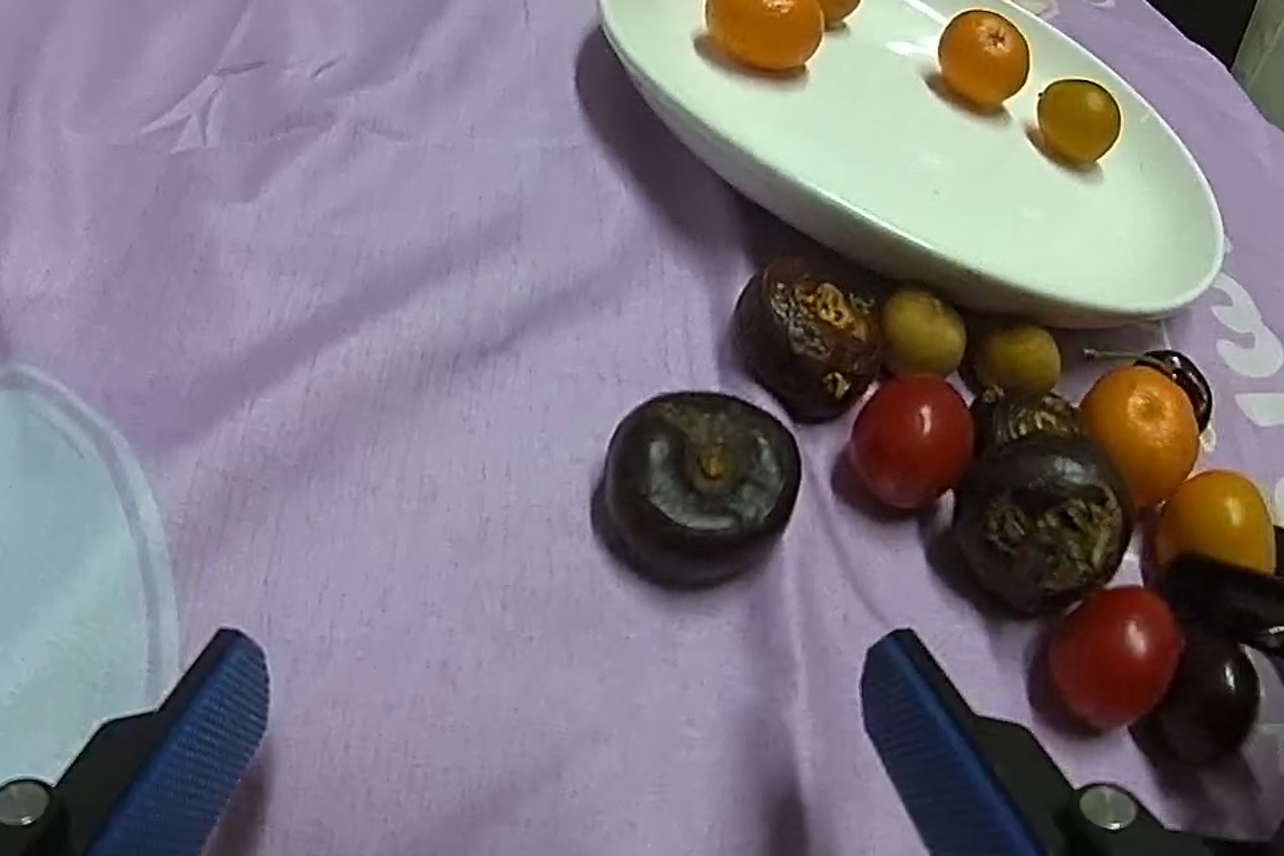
When shrinking the frame from the right edge only, which survives the crop longest, the dark fruit at <698, 488> or the red tomato at <913, 440>? Answer in JSON. Answer: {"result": "the dark fruit"}
To put the red tomato at <913, 440> dead centre, is aiming the camera a bit more to the right the correct fix? Answer in JSON. Answer: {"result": "yes"}
